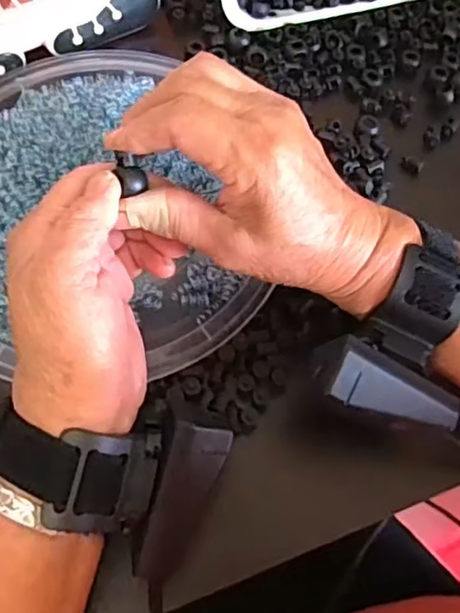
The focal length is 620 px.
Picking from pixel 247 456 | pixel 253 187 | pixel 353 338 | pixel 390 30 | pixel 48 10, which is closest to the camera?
pixel 253 187

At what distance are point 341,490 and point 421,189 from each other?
0.696 feet

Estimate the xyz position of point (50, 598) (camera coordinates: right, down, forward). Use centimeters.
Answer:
(-6.8, 10.9, 26.2)

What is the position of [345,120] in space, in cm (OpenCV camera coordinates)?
(8.3, -13.4, 42.8)

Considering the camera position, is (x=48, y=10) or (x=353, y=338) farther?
(x=48, y=10)

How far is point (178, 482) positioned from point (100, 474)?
0.047 meters

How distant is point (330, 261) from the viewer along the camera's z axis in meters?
0.281

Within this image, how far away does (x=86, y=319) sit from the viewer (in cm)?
24.5

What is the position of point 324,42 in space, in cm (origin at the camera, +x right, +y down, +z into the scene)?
(7.2, -20.1, 44.7)

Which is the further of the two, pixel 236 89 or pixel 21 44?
pixel 21 44

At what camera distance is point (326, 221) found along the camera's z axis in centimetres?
27.0

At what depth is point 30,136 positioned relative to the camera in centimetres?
37.7

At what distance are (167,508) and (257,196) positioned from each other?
5.67 inches

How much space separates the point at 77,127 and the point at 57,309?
6.99 inches

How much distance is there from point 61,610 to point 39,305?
4.83 inches

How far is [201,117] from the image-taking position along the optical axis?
0.246m

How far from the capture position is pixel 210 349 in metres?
0.354

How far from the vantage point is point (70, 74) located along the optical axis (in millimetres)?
413

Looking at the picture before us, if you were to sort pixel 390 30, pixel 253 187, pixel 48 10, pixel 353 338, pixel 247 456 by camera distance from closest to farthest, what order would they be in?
pixel 253 187, pixel 353 338, pixel 247 456, pixel 48 10, pixel 390 30

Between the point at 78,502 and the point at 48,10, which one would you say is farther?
the point at 48,10

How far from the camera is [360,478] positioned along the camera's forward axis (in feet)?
1.199

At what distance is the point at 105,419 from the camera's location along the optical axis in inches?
10.21
